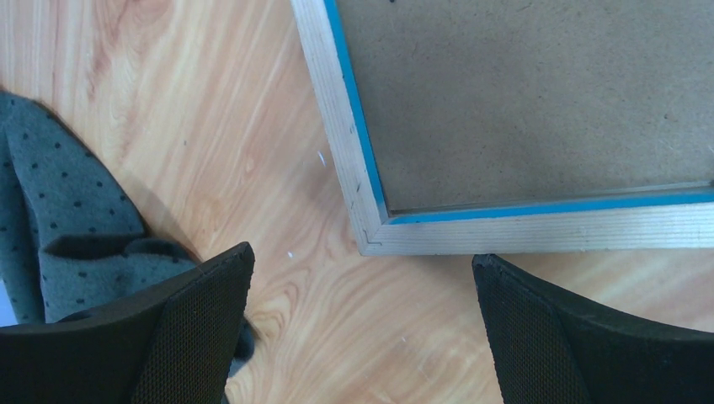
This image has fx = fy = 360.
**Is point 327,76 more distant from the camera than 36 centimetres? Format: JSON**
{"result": false}

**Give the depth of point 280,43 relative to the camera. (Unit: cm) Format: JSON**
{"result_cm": 16}

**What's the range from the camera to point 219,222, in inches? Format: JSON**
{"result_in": 9}

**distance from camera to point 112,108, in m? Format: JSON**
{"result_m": 0.24}

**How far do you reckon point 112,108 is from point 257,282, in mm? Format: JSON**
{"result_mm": 149}

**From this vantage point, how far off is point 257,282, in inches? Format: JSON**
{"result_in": 9}

